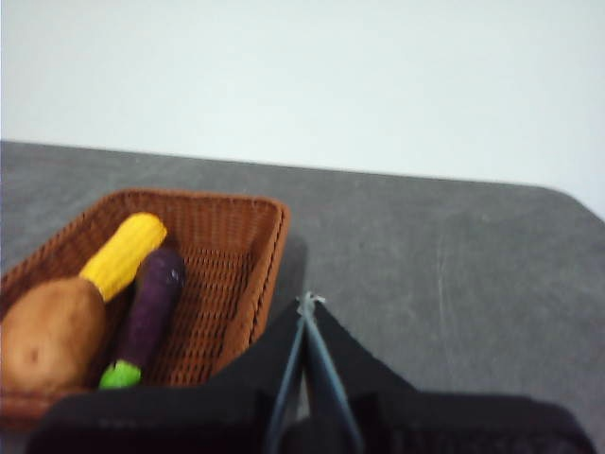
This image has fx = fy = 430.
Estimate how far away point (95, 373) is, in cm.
28.4
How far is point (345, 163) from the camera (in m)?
0.76
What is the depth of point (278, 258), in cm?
37.2
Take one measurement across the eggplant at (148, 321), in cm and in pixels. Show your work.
Real size ~ 2.7 cm
Endpoints: (128, 315), (166, 328)
Size in the image = sqrt((166 - 128)**2 + (328 - 315)**2) = 40 px
